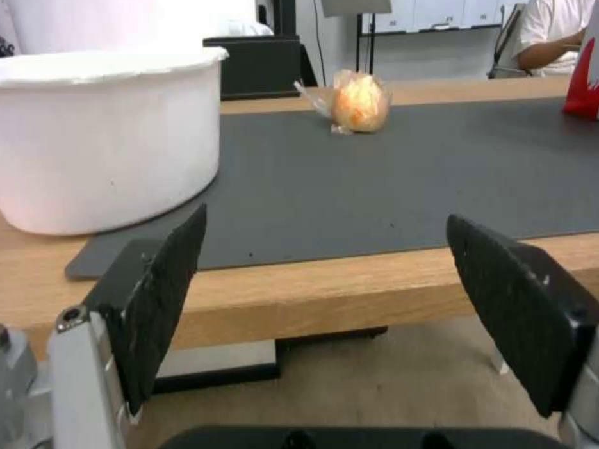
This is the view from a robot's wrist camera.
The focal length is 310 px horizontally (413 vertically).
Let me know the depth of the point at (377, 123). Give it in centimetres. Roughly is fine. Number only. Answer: 44
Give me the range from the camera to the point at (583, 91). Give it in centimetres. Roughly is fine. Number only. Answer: 47
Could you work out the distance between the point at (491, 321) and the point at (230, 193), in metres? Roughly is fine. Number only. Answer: 0.25
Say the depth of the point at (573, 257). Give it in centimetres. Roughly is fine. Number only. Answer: 22
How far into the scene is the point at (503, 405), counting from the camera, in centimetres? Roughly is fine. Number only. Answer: 103
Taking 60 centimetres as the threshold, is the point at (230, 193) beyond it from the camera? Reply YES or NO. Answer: NO.
